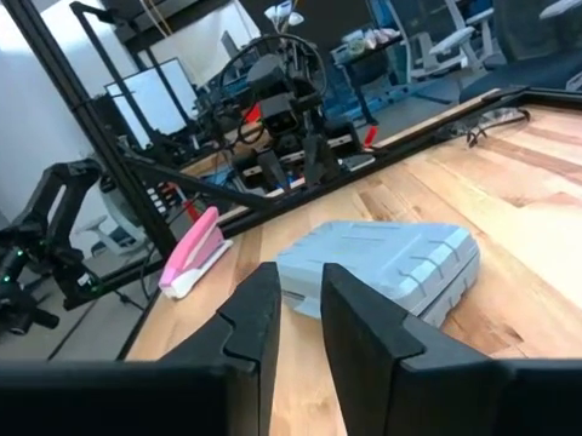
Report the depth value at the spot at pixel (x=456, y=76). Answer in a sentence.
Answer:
The distance between the lens and the spot at pixel (x=456, y=76) is 10.3 feet.
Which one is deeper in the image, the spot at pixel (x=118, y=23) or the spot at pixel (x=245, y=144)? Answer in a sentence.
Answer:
Comparing the spot at pixel (x=245, y=144) with the spot at pixel (x=118, y=23), the object at greater depth is the spot at pixel (x=118, y=23).
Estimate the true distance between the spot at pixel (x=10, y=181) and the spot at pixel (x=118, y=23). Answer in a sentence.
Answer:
The vector from the spot at pixel (x=10, y=181) to the spot at pixel (x=118, y=23) has a length of 6.4 feet.
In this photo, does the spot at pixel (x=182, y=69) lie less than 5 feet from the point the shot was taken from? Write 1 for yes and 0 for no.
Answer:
0
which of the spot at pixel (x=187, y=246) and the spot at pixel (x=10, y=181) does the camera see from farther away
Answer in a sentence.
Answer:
Given the spot at pixel (x=187, y=246) and the spot at pixel (x=10, y=181), the farther one from the lens is the spot at pixel (x=10, y=181).
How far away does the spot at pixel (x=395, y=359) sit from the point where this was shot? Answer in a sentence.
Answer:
By my estimate, the spot at pixel (x=395, y=359) is 0.2 feet from the camera.
